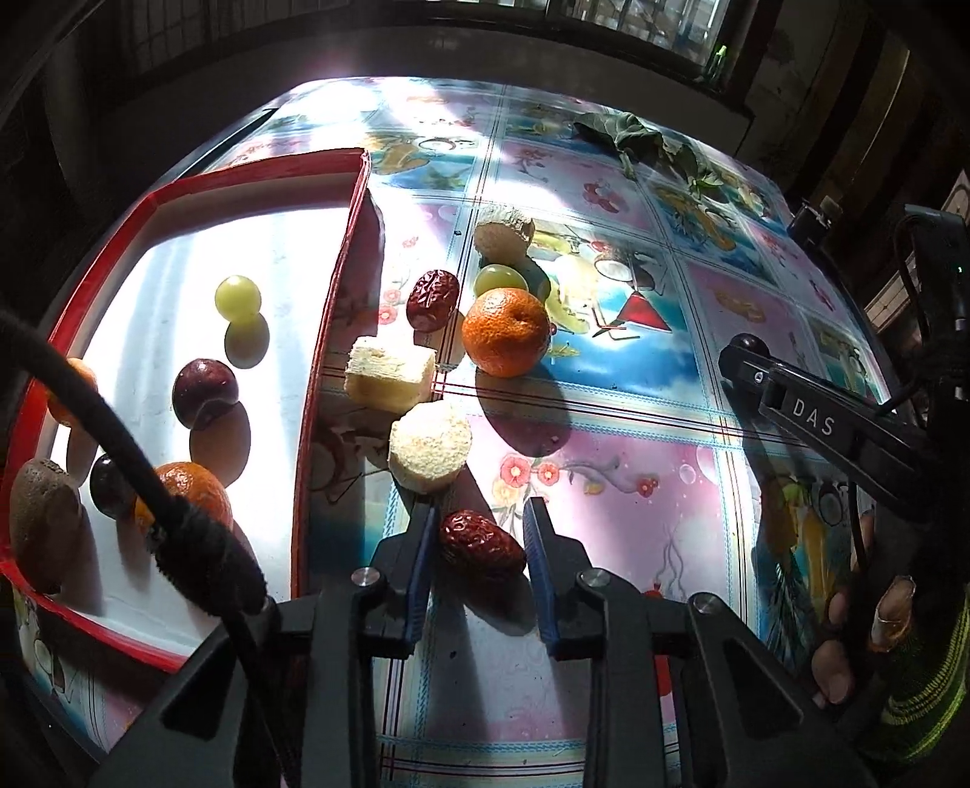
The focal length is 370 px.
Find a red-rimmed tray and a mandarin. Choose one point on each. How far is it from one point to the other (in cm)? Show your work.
Red-rimmed tray: pixel (277, 222), depth ≈ 19.4 cm
Mandarin: pixel (507, 323), depth ≈ 13.5 cm
Gap in the image plane ≈ 16.7 cm
Depth gap = 19.4 - 13.5 = 5.9 cm
Distance = √(gap in the image plane² + depth gap²) = √(16.7² + 5.9²) = 17.7 cm
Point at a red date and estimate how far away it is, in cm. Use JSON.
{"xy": [432, 299], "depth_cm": 15.4}
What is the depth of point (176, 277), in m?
0.165
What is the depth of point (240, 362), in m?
0.144
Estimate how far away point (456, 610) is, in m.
0.113
